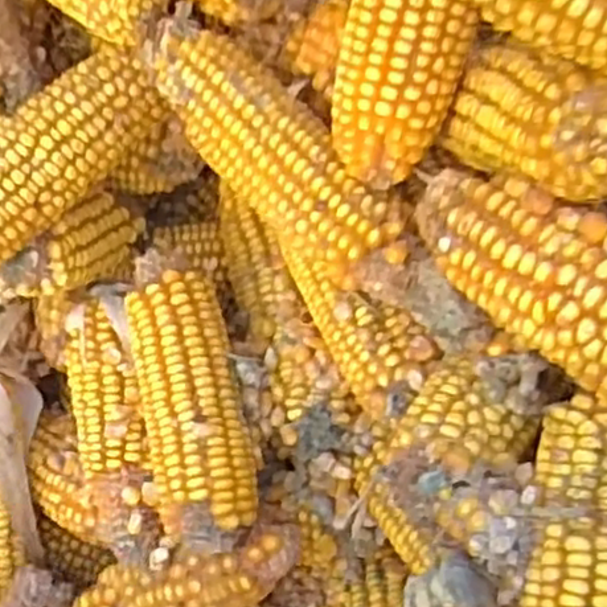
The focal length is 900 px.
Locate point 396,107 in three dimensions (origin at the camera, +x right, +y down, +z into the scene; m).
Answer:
(0.033, -0.070, 0.349)

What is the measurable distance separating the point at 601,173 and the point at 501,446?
0.370ft

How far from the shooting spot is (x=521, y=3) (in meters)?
0.261

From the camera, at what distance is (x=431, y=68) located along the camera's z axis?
13.61 inches

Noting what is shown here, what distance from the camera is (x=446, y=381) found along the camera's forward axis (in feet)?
1.200

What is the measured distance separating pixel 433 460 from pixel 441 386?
3.5 cm

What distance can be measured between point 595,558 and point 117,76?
0.302 meters

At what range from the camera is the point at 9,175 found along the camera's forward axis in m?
0.421

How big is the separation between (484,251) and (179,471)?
18.4 centimetres

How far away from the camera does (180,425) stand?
42.0 cm

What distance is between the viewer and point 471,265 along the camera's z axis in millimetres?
319

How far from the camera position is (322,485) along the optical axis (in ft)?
1.471

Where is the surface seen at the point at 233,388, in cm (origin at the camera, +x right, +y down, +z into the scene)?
(-3.4, 4.2, 43.9)

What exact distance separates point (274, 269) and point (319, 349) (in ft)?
0.198

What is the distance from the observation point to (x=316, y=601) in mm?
466

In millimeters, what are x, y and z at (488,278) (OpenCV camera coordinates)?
(62, -7, 314)

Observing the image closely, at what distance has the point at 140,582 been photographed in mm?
452
